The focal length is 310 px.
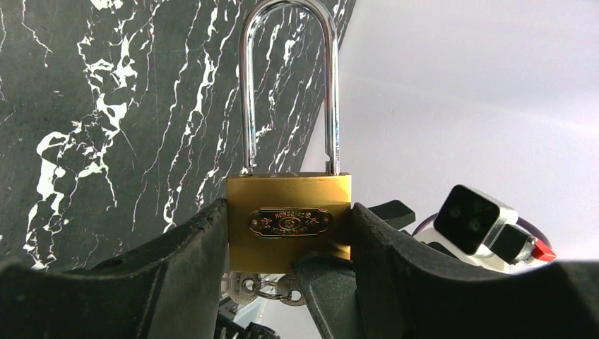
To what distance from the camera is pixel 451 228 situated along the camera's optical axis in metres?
0.235

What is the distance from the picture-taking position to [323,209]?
0.449 feet

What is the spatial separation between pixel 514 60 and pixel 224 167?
0.623m

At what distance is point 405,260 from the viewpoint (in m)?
0.079

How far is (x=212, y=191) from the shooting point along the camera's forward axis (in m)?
0.415

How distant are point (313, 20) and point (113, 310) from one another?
1.845ft

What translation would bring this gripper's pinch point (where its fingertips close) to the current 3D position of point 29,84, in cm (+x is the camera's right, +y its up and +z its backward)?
(-16.6, 7.4, -4.3)

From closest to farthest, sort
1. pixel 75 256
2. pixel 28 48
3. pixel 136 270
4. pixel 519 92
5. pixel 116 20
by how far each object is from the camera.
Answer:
pixel 136 270 < pixel 28 48 < pixel 116 20 < pixel 75 256 < pixel 519 92

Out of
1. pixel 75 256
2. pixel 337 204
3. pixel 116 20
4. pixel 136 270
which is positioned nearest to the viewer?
pixel 136 270

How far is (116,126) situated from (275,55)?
0.266m

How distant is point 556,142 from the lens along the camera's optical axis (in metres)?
0.587

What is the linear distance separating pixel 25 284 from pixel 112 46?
24.5 cm

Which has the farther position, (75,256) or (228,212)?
(75,256)

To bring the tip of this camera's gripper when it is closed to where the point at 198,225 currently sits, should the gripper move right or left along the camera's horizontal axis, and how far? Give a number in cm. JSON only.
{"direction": "left", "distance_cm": 3.2}

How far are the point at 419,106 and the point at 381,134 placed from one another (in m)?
0.101

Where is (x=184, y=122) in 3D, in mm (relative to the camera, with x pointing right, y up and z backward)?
(-117, 54, -328)

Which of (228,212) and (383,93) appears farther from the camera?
(383,93)

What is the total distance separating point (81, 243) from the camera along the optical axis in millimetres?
261

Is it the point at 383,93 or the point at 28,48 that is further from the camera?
the point at 383,93

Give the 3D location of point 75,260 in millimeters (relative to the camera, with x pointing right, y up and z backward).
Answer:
(-188, -76, -261)

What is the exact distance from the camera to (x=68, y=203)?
9.41 inches

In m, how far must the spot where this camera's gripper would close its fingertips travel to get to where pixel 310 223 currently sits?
0.016

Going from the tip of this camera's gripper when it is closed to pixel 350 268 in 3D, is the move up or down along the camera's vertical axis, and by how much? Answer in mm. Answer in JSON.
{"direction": "down", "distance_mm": 25}

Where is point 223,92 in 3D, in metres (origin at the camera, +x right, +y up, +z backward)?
(-0.086, 0.097, -0.372)

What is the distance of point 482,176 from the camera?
0.628 metres

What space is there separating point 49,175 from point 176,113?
0.126 meters

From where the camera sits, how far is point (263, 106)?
0.470 meters
